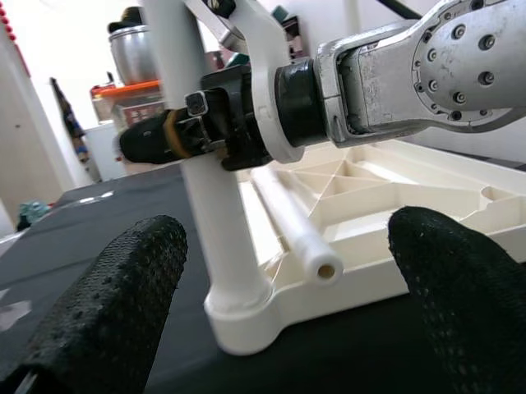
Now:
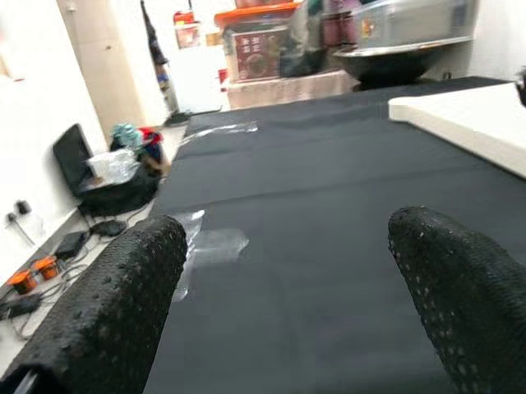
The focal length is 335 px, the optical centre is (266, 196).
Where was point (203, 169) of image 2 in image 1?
[40, 245]
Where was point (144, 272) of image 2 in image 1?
on the gripper
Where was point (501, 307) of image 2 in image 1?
on the gripper
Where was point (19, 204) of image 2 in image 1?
out of view
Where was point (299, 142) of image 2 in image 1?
[144, 206]
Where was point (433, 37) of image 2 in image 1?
hidden
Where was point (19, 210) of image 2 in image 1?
out of view
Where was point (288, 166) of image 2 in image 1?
[118, 231]
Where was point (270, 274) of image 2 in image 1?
[22, 339]
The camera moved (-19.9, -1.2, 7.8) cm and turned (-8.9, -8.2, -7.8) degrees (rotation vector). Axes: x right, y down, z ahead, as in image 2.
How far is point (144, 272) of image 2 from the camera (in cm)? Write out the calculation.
Same point in image 1: it moves with the camera, so can't triangulate
Depth ≈ 7.2 cm
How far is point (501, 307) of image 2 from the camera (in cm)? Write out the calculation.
Same point in image 1: it moves with the camera, so can't triangulate
Depth ≈ 6.0 cm
